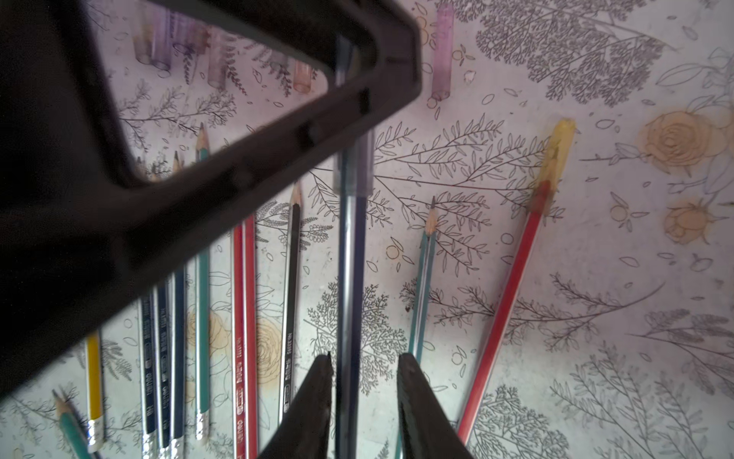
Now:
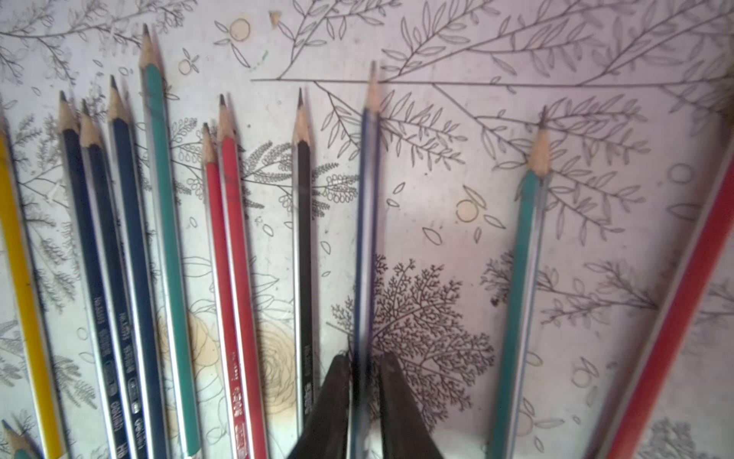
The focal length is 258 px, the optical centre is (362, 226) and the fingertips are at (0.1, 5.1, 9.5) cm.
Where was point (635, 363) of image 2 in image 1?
[486, 349]
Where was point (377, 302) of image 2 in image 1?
[336, 307]
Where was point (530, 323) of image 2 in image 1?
[427, 323]
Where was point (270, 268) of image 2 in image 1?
[269, 282]
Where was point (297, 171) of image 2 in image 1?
[291, 221]
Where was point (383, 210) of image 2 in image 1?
[344, 249]
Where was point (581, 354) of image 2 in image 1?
[456, 343]
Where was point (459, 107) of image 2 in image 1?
[389, 191]
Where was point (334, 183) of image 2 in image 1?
[314, 230]
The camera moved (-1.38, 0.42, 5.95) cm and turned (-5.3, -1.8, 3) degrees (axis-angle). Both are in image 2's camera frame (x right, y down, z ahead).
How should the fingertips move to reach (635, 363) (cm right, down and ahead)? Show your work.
In image 1: (486, 349)
Lens distortion: small
With the camera's turn undone = (486, 349) rotated by (5.3, 1.8, -3) degrees = (497, 316)
Shift in x = 497 - 635 = -138 px
Pixels from centre = 497 - 362 = 135 px
Depth = (focal length · move right - pixels from centre · move ahead) / shift = (258 · (-1.38) - 135 · 5.95) / (-138) = (-356.04 - 803.25) / (-138) = -1159.29 / (-138) = 8.4 cm
Right of the camera ≈ 8.9 cm
Down from the camera ≈ 4.2 cm
Offset = (right, down, depth) - fingertips = (8.9, 4.2, 8.4) - (0.1, 5.1, 9.5) = (8.8, -0.9, -1.1) cm
Would closing now pinch that exact spot? no
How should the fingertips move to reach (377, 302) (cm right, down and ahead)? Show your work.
In image 1: (336, 307)
Lens distortion: small
With the camera's turn undone = (336, 307) rotated by (5.3, 1.8, -3) degrees = (348, 282)
Shift in x = 348 - 377 = -29 px
Pixels from centre = 348 - 362 = -14 px
Depth = (focal length · move right - pixels from centre · move ahead) / shift = (258 · (-1.38) - (-14) · 5.95) / (-29) = (-356.04 - (-83.3)) / (-29) = -272.74 / (-29) = 9.4 cm
Right of the camera ≈ 0.5 cm
Down from the camera ≈ 2.6 cm
Offset = (right, down, depth) - fingertips = (0.5, 2.6, 9.4) - (0.1, 5.1, 9.5) = (0.4, -2.5, -0.1) cm
Would closing now pinch that exact spot? no
